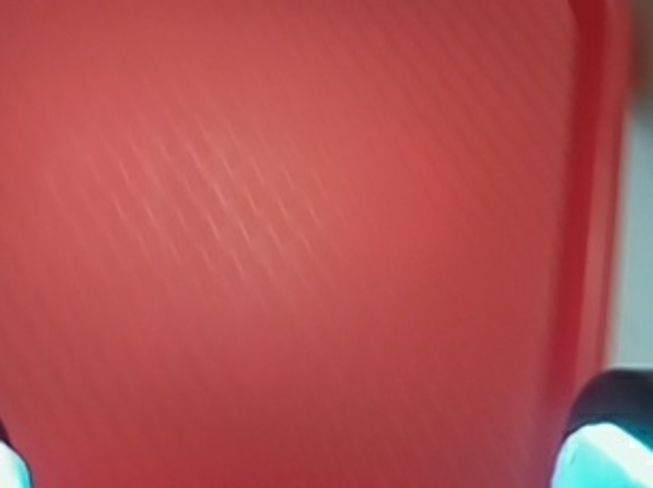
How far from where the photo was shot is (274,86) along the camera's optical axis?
27.6 cm

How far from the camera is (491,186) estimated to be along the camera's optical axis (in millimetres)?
284

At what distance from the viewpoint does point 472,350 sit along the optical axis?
277 millimetres

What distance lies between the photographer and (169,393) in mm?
260

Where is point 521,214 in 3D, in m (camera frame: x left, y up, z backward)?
(-0.078, 0.012, -0.285)

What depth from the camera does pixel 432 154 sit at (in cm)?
28.2

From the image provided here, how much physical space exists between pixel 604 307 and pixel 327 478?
0.405ft

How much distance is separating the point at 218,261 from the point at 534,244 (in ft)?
0.408

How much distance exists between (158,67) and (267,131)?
0.165ft

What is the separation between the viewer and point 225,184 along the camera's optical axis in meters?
0.270

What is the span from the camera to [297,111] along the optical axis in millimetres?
276

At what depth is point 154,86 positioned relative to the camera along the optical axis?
0.270m

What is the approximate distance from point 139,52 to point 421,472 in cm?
19.4

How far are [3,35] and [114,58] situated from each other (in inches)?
1.80

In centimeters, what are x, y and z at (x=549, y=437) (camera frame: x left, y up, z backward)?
(-8.5, -7.4, -27.8)

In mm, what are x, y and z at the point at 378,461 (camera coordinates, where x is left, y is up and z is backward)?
(-19, -81, -269)

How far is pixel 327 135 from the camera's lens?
27.7 centimetres

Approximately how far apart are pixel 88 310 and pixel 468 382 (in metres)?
0.146
